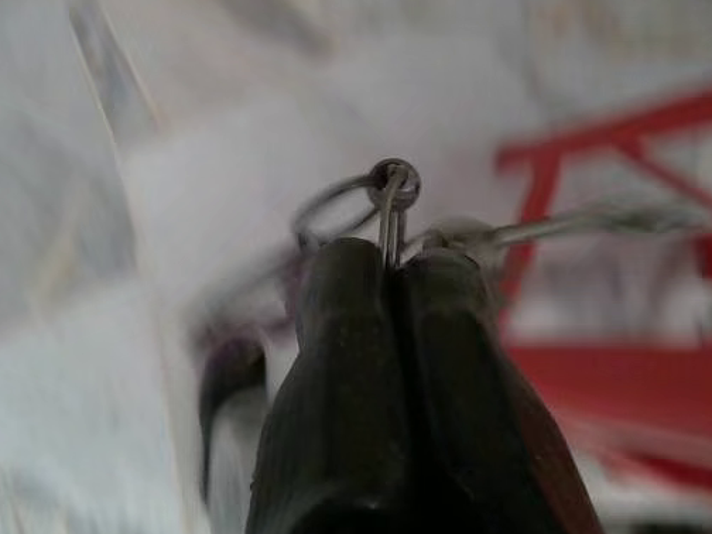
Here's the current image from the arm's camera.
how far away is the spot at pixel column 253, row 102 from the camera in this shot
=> The spot at pixel column 253, row 102 has a depth from the camera of 652 millimetres.
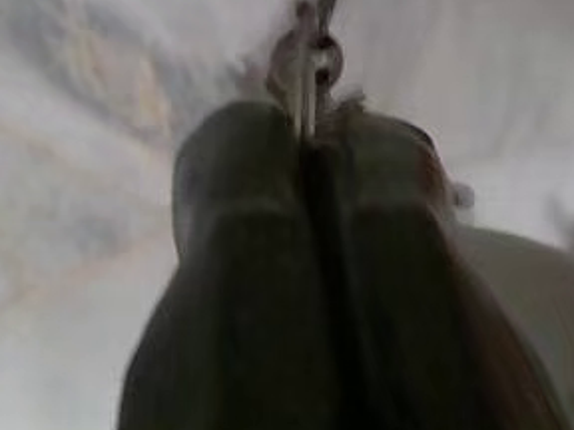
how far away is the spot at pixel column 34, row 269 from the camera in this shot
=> The spot at pixel column 34, row 269 has a depth from the camera of 626 millimetres.
